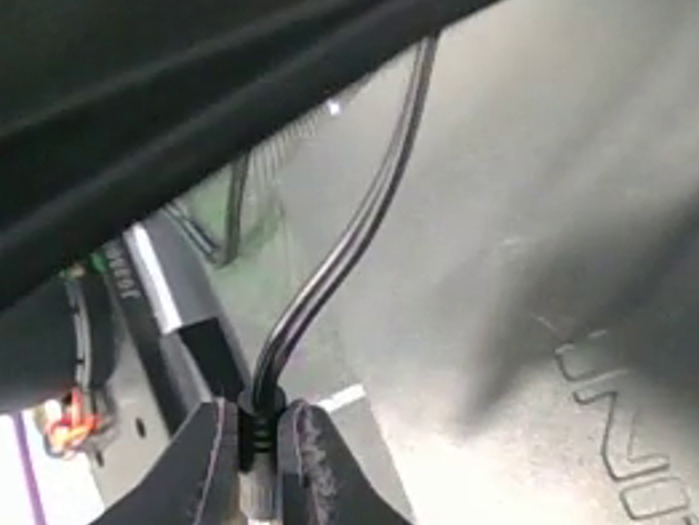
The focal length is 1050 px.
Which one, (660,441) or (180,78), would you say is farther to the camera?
(660,441)

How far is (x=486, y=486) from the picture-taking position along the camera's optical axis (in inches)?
6.16

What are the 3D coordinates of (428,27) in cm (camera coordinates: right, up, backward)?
(0.5, 1.4, -6.6)

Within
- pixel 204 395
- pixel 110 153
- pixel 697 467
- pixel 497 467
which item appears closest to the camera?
pixel 110 153

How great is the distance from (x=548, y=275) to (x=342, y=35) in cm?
8.4

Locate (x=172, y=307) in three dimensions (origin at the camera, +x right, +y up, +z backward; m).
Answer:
(-0.048, -0.012, -0.281)

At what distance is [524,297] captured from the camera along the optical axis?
0.144 m

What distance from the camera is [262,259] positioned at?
0.800 feet

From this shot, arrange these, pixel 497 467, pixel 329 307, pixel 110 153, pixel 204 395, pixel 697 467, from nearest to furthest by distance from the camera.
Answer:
pixel 110 153, pixel 697 467, pixel 497 467, pixel 329 307, pixel 204 395

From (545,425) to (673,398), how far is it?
2.1cm

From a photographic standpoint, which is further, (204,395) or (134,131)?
(204,395)

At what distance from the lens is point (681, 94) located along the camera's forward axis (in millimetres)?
119

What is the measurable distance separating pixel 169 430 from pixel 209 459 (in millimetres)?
175

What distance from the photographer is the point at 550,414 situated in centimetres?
14.4

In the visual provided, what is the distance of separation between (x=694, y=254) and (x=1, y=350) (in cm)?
21.1

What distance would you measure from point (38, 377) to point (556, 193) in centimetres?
19.7

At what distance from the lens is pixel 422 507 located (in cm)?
17.1

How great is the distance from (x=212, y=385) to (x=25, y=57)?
225mm

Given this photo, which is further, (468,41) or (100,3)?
(468,41)

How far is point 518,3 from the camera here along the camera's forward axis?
0.135 m

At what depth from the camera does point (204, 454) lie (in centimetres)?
11.6

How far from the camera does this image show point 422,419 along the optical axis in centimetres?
16.5

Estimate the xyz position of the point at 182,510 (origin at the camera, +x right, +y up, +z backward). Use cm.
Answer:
(-1.6, -2.3, -9.7)
